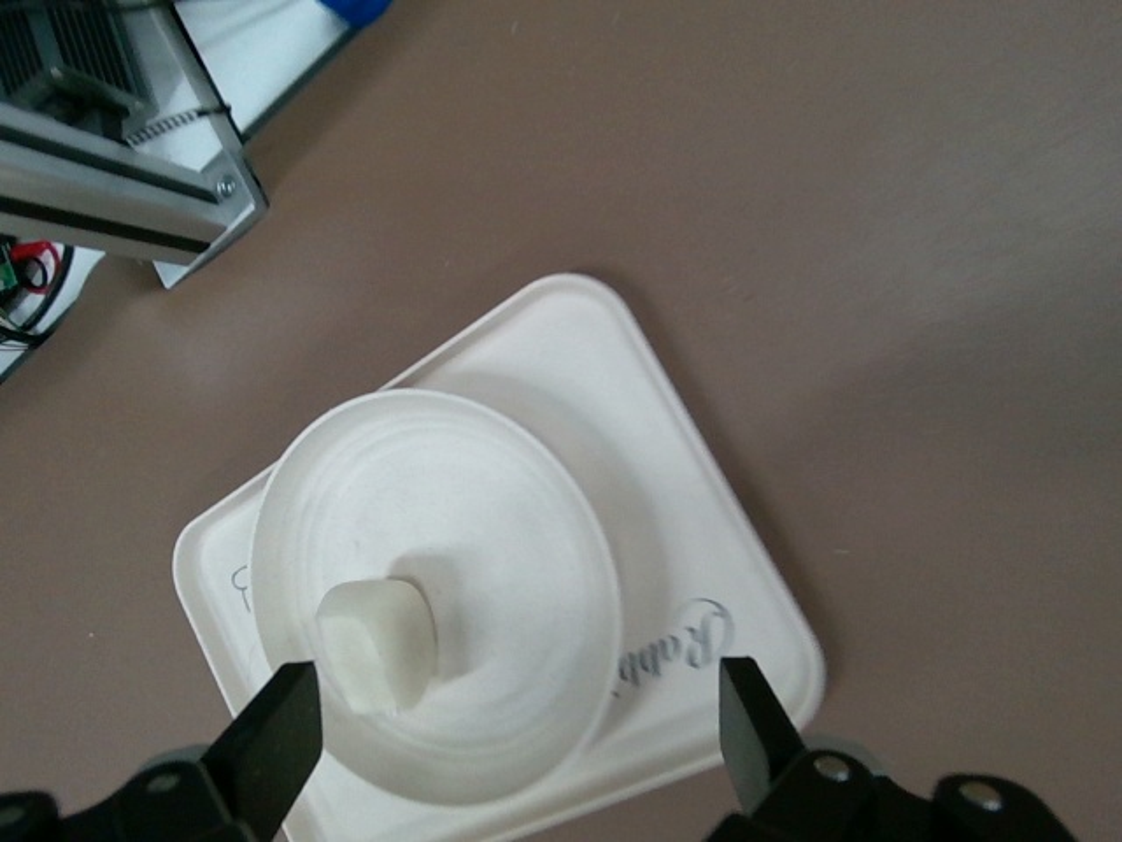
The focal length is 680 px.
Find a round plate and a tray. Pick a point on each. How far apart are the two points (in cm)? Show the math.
Round plate: at (418, 486), depth ≈ 33.7 cm
Tray: at (558, 358), depth ≈ 30.9 cm
Difference in the image plane ≈ 9.3 cm
Depth difference = 33.7 − 30.9 = 2.8 cm
Straight-line distance = √(difference in the image plane² + depth difference²) = √(9.3² + 2.8²) = 9.7 cm
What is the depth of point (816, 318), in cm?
27.4
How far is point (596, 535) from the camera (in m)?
0.308
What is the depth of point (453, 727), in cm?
34.0
